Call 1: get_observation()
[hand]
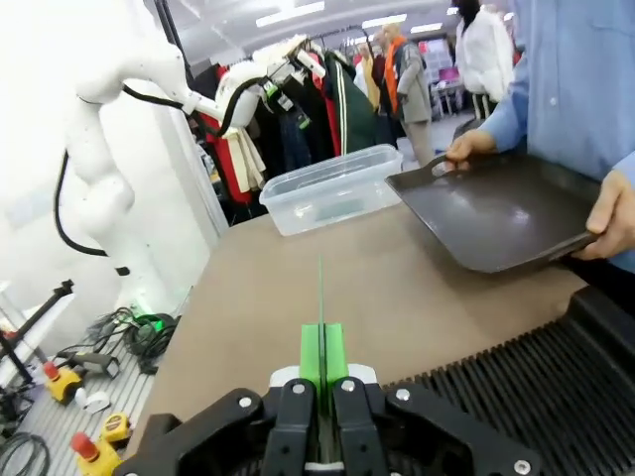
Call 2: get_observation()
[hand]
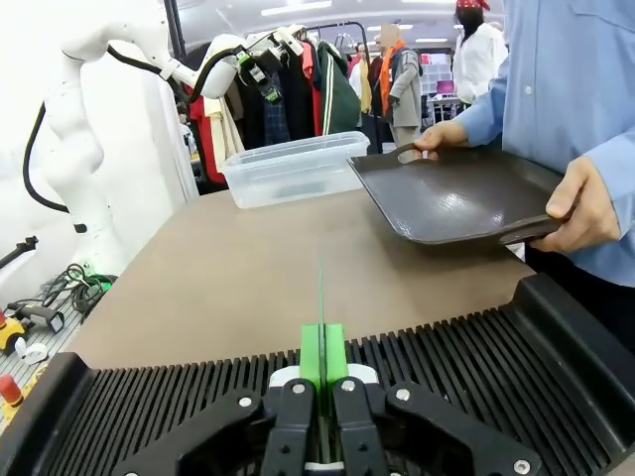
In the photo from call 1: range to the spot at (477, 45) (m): 1.90
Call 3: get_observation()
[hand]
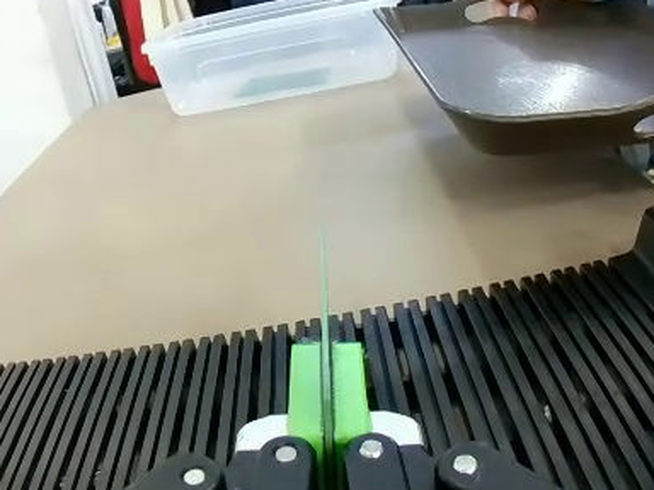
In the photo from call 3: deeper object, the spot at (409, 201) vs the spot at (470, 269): spot at (409, 201)
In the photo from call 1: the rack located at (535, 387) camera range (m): 0.25
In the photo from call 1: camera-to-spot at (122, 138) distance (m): 1.68
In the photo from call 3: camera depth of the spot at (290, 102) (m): 0.73
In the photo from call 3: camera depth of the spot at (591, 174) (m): 0.42
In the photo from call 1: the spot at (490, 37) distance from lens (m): 1.82
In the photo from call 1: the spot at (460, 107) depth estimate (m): 6.50
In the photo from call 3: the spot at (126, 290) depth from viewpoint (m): 0.39
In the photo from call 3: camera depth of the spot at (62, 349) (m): 0.34
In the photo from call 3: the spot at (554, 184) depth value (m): 0.41
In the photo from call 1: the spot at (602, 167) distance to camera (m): 0.38
